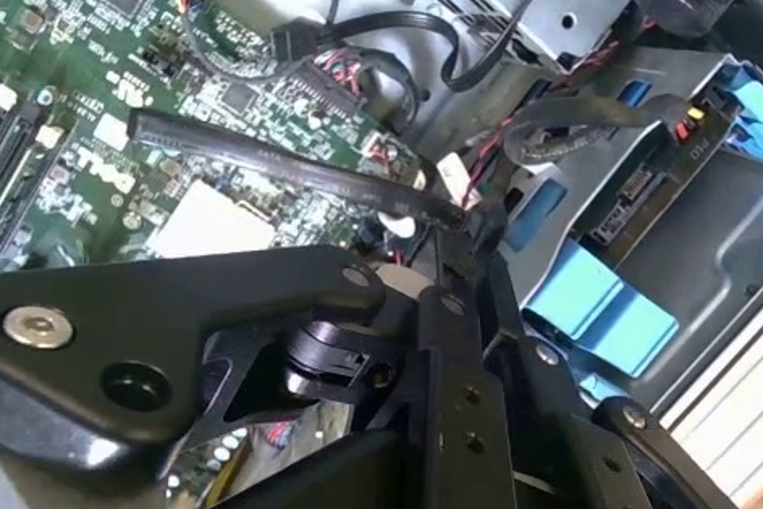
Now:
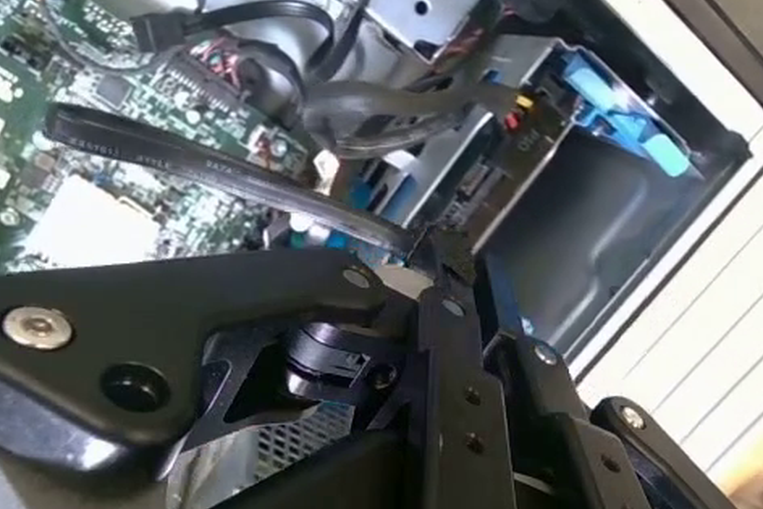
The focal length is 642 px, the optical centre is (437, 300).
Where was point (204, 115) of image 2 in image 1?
[322, 121]
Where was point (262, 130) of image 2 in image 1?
[377, 135]
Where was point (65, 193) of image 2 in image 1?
[189, 197]
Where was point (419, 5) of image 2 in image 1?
[566, 19]
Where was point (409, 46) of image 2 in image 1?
[553, 58]
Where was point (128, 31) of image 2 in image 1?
[256, 41]
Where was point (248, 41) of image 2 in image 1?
[368, 50]
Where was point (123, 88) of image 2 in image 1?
[247, 95]
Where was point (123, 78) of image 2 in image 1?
[248, 86]
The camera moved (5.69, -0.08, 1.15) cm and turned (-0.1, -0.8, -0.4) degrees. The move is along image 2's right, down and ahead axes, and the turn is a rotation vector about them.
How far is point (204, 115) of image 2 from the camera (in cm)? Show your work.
Same point in image 1: (322, 121)
Lens distortion: small
With the camera's turn undone = (322, 121) rotated by (0.1, 0.8, 0.4) degrees = (332, 119)
Parallax in x = 332 − 204 = 128 px
Pixels from centre = 332 − 437 = -105 px
Depth = (focal length × move right − pixels from centre × move ahead) / parallax = (642 × 5.69 − (-105) × 1.15) / 128 = (3652.98 − (-120.75)) / 128 = 3773.73 / 128 = 29.5 cm
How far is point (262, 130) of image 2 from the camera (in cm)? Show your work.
Same point in image 1: (377, 135)
Lens distortion: small
With the camera's turn undone = (377, 135) rotated by (0.1, 0.8, 0.4) degrees = (387, 134)
Parallax in x = 387 − 262 = 125 px
Pixels from centre = 387 − 437 = -50 px
Depth = (focal length × move right − pixels from centre × move ahead) / parallax = (642 × 5.69 − (-50) × 1.15) / 125 = (3652.98 − (-57.5)) / 125 = 3710.48 / 125 = 29.7 cm
